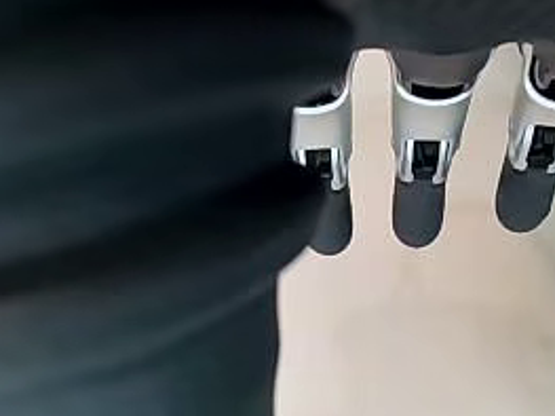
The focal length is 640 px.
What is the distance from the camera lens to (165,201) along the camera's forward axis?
0.06 m

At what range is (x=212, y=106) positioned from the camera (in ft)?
0.20

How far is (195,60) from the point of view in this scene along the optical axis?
5.7 centimetres

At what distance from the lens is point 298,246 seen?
71 mm

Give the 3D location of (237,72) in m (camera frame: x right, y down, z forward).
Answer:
(-0.003, -0.012, 0.060)

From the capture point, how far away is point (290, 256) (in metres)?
0.07

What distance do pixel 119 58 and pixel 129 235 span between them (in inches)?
0.59

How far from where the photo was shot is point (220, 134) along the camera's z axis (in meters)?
0.06

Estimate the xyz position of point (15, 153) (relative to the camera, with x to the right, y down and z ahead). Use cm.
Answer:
(-2.0, -0.4, 5.3)

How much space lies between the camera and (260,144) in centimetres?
6.6

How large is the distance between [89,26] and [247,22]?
0.046ft

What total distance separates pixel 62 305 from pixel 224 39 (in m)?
0.03

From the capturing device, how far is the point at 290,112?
0.07 m

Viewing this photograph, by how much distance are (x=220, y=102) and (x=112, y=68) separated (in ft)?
0.03

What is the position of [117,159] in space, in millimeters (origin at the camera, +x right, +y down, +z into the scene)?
(-13, -4, 56)

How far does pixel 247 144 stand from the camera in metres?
0.06

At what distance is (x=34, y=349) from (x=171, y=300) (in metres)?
0.01

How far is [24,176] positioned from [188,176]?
1.3cm
